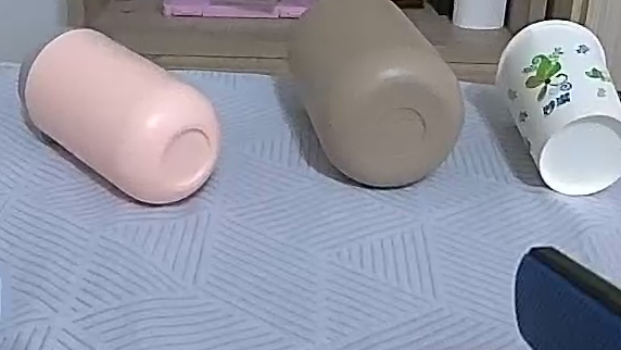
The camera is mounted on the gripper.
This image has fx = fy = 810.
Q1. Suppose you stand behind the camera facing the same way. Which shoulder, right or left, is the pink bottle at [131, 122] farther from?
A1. right

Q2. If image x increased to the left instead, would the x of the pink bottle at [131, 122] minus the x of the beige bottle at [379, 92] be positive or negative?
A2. positive

